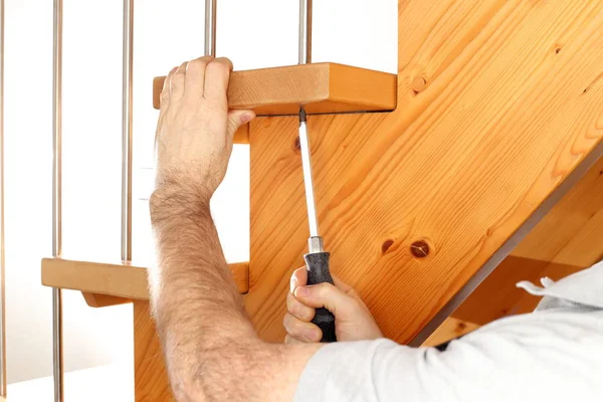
[request] Between the wooden step @ (306, 89) and the metal screwdriver shaft @ (309, 187), what's the distance?
A. 23 cm B. 42 cm C. 13 cm D. 7 cm
[reply] C. 13 cm
[request] Is distance camera to the screwdriver smaller than 53 cm?
A. Yes B. No
[reply] B. No
[request] farther from camera: pixel (313, 272) or pixel (536, 244)?
A. pixel (536, 244) B. pixel (313, 272)
[reply] A. pixel (536, 244)
[request] Please tell me the depth of the wooden step @ (306, 89) as seen from the camera.
A. 56 cm B. 119 cm
[reply] B. 119 cm
[request] Measure the screwdriver @ (314, 240) to pixel (201, 237), straight line.
A. 8 cm B. 5 cm C. 13 cm
[reply] C. 13 cm
[request] Looking at this photo, what's the depth of the metal screwdriver shaft @ (309, 187)?
A. 68 cm B. 126 cm
[reply] B. 126 cm
